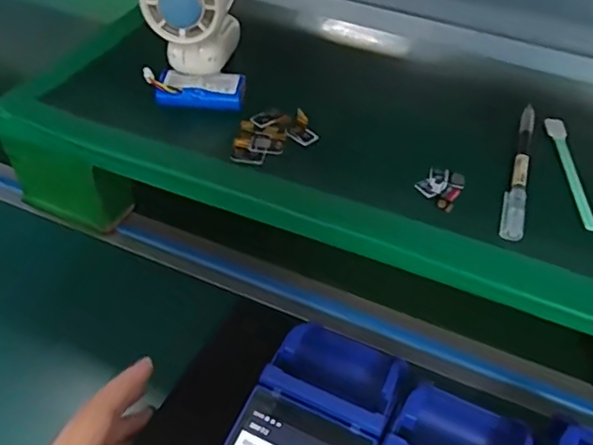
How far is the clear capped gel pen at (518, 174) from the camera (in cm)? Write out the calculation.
Opposite edges: (528, 104), (514, 241)
Actual size across the view ≈ 9.9 cm
Apparent size = √((528 - 514)² + (241 - 104)²) = 138 px
Focal length ≈ 580 px
Depth = focal length · actual size / apparent size = 580 · 9.9 / 138 = 41.6 cm
